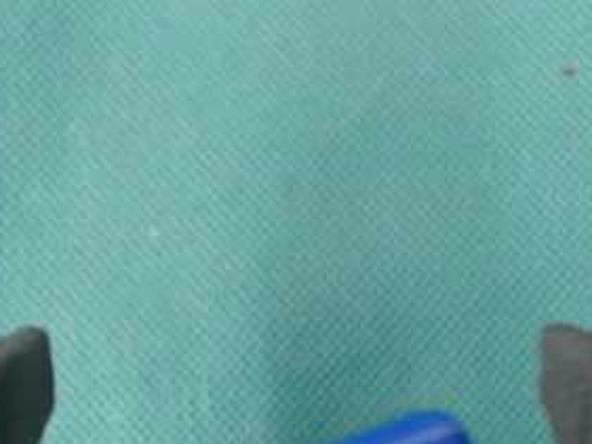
pixel (449, 379) depth (millimetres) = 222
lens-to-pixel (211, 32) distance (millimetres) = 234
viewer distance to pixel (112, 51) (millimetres) = 230
lens-to-pixel (293, 120) distance (millimetres) = 233
camera-to-pixel (196, 386) distance (millimetres) = 218
pixel (211, 32) to pixel (112, 51) dist (millimetres) = 17
straight-line distance pixel (293, 120) to pixel (344, 9) (millimetres) = 22
distance from camera to pixel (199, 144) (millimetres) = 228
